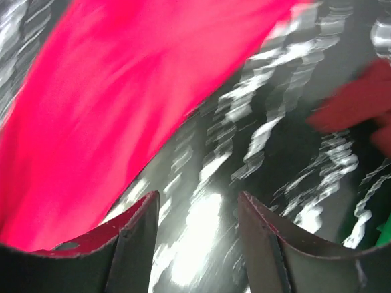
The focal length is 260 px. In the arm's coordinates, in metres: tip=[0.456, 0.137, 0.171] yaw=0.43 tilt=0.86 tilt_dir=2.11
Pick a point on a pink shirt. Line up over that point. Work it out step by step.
Pink shirt: at (117, 100)
Where the gripper would land: (217, 177)
Gap right in the image ~ -0.114 m
Gap up in the image ~ 0.092 m
Image right, in the arm's axes = (cos(yaw), sin(yaw)) = (cos(0.43), sin(0.43)) = (0.909, 0.417)
Image up, in the arm's axes = (-sin(yaw), cos(yaw)) = (-0.417, 0.909)
Move = gap right * image right + gap up * image up = -0.114 * (0.909, 0.417) + 0.092 * (-0.417, 0.909) = (-0.142, 0.036) m
New position = tip + move = (0.456, 0.137) + (-0.142, 0.036) = (0.314, 0.173) m
Length of the move = sqrt((-0.142)**2 + 0.036**2) = 0.146 m
Lined up to begin with (within 0.02 m)? 0.146 >= 0.02, so no
